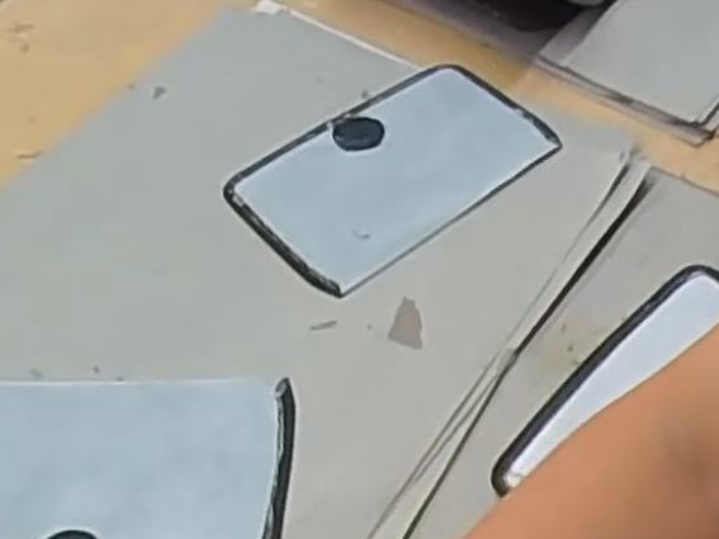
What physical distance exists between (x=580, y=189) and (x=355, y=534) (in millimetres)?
293

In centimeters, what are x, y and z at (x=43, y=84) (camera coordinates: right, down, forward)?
(-24.3, -14.6, 84.3)

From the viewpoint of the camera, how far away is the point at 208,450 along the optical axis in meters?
0.607

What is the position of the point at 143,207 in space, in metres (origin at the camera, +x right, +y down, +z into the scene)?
(-0.146, -0.043, 0.733)

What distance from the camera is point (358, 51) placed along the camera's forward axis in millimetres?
842

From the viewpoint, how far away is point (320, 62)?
82.4 cm

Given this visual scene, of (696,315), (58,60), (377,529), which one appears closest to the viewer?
(377,529)

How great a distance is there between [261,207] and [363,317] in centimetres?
11.8

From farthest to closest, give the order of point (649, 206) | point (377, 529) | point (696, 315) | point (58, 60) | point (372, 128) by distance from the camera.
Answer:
point (58, 60) → point (372, 128) → point (649, 206) → point (696, 315) → point (377, 529)

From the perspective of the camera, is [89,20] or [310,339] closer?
[310,339]

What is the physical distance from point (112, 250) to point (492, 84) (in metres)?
0.313

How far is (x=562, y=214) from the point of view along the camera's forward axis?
2.283 ft

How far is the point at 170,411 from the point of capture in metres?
0.624

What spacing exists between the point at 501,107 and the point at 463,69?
0.063 meters

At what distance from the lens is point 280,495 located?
591 millimetres

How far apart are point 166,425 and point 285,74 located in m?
0.316

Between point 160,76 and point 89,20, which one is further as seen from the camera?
point 89,20

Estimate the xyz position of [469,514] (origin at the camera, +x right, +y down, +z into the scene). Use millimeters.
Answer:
(63, 138, 567)

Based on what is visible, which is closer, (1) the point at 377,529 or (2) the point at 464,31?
(1) the point at 377,529

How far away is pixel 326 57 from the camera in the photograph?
2.734 ft

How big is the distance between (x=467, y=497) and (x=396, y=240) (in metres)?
0.201

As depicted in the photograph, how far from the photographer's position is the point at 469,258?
2.248 ft

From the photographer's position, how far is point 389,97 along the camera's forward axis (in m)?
0.792
